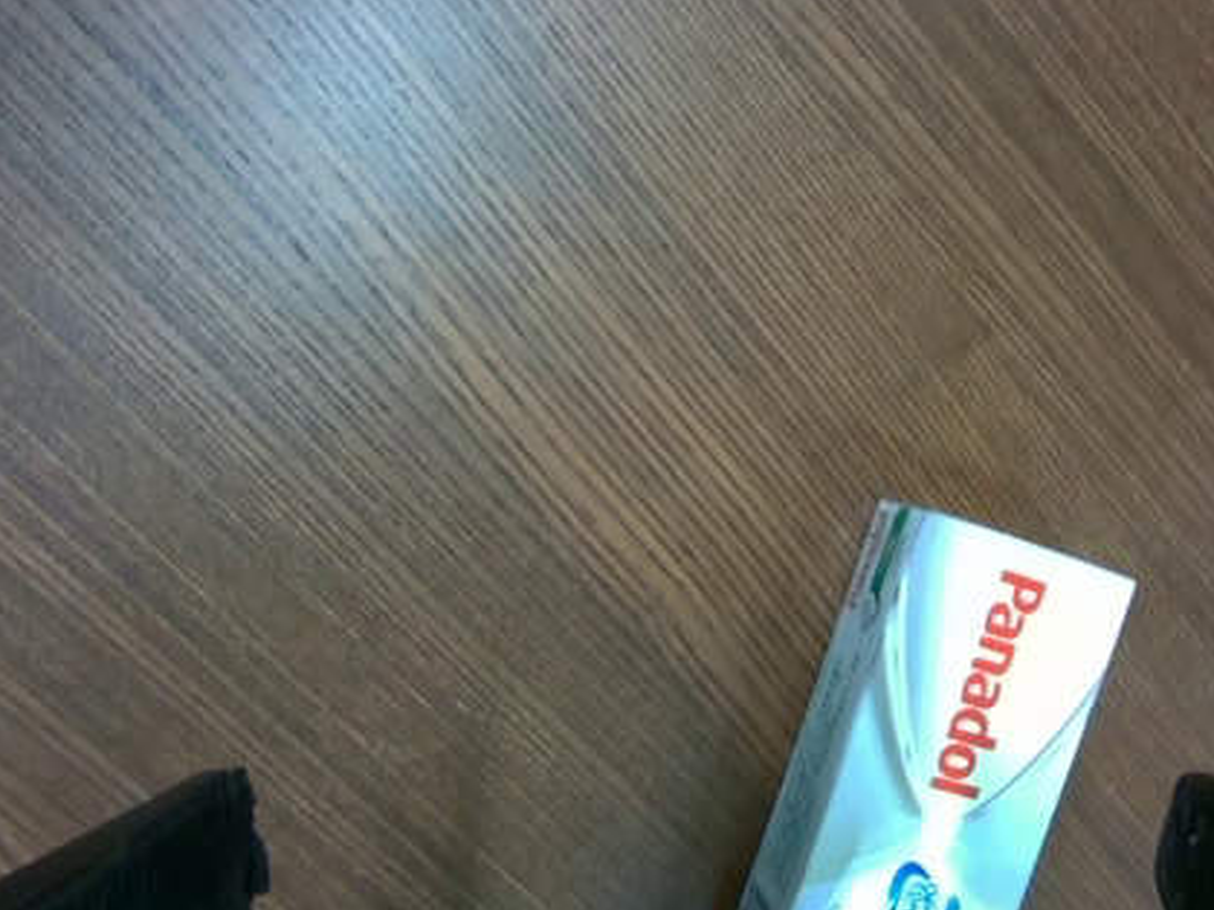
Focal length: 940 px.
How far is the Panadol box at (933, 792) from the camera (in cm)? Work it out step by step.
Real span: about 5.4 cm
Endpoints: (797, 745), (1044, 831)
Apparent span = sqrt((1044 - 797)^2 + (831 - 745)^2) = 262 px
Depth = focal length * real span / apparent span = 940 * 5.4 / 262 = 19.4 cm
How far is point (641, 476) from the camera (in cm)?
19.9
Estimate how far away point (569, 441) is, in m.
0.20
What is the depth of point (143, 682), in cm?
18.5
